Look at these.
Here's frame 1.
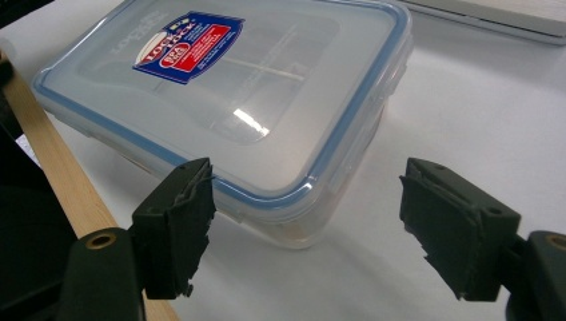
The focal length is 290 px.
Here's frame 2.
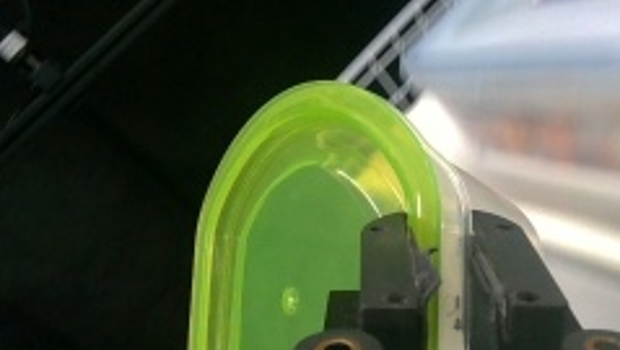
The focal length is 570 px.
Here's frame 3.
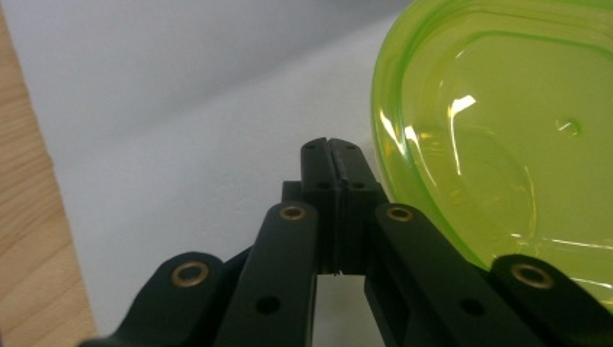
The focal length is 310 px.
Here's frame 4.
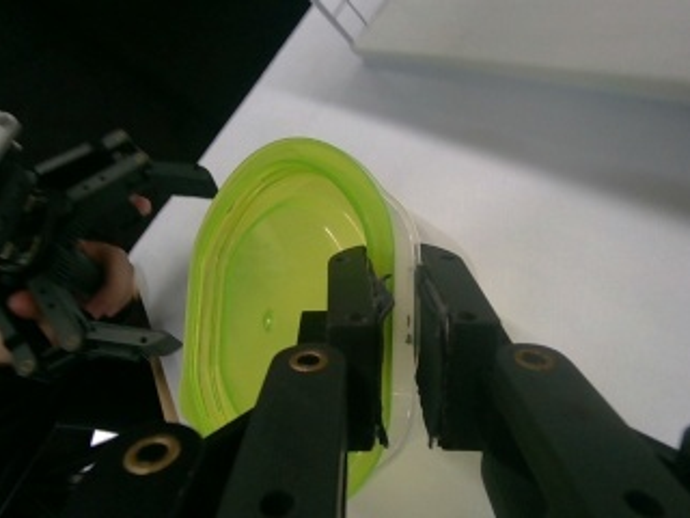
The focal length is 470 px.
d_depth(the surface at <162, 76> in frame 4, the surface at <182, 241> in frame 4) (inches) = 26.6
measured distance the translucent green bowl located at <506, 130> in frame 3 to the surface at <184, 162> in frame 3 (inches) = 5.6
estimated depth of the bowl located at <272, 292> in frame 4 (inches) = 7.7
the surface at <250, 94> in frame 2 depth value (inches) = 48.4
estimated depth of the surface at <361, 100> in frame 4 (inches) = 12.2
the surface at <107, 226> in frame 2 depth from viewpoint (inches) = 47.6
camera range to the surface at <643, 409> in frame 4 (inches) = 5.4
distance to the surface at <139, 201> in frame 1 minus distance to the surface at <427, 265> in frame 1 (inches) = 2.2
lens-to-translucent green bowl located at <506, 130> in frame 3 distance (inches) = 5.6
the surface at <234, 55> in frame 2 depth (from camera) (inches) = 47.4
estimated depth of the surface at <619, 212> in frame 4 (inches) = 6.5
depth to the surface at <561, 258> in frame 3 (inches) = 4.5
